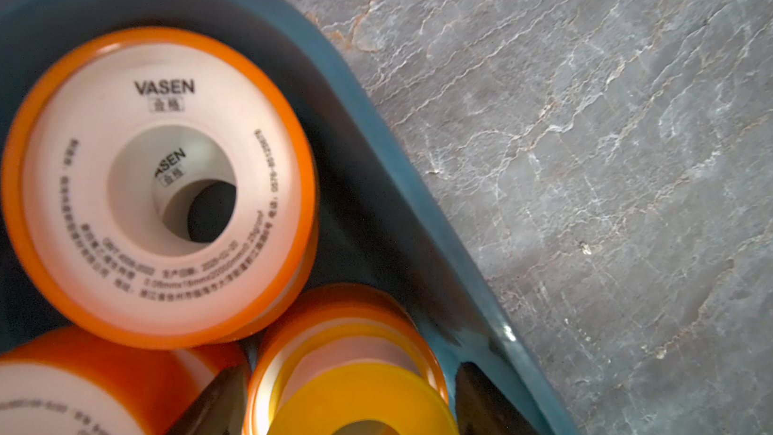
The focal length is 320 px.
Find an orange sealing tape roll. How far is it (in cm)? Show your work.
Pixel: (155, 128)
Edge pixels: (2, 205), (314, 171)
Size in the image = √((314 - 2)² + (205 - 171)²) = 314 px
Physical size ≈ 7.0 cm
Depth = focal length × physical size / size in the image = 320 × 7.0 / 314 = 7.1 cm
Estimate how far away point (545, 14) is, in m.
0.14
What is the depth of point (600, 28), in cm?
14.6
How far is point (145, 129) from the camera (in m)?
0.08
